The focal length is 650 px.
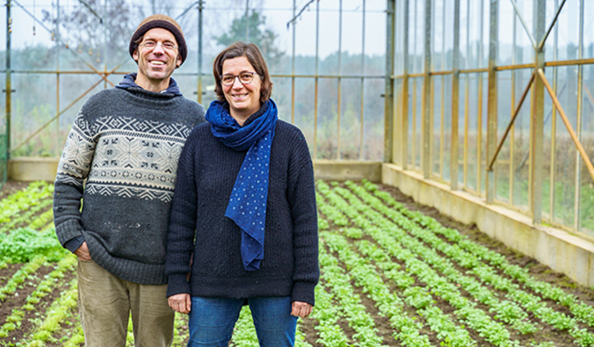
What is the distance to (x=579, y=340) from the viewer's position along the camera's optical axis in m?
4.60

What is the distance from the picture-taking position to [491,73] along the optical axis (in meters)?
8.36

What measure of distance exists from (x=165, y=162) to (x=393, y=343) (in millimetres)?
2721

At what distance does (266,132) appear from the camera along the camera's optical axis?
254 centimetres

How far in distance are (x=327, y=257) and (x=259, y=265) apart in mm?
4686

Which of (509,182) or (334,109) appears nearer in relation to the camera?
(509,182)

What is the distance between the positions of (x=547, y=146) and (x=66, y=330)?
5246 mm

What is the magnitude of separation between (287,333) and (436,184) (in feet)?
26.3

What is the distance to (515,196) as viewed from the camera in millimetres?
8016

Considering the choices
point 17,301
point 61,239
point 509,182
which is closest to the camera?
point 61,239

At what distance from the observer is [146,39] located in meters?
2.69

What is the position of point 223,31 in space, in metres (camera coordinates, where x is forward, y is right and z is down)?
(13.64, -1.53, -2.97)

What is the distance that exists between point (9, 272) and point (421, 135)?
739 cm

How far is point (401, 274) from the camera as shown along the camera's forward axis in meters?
6.41

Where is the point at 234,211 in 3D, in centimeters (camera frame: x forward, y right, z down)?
(244, -24, 14)

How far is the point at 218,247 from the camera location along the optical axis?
2500 millimetres

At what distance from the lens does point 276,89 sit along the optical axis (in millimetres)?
13617

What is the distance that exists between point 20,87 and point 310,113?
5906mm

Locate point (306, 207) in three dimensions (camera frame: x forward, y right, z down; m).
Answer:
(2.54, 0.04, 0.13)

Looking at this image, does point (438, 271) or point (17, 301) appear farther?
point (438, 271)

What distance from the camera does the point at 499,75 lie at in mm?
8555

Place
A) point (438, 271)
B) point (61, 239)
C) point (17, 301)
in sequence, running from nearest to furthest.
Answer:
point (61, 239) → point (17, 301) → point (438, 271)

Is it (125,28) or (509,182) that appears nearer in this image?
(509,182)
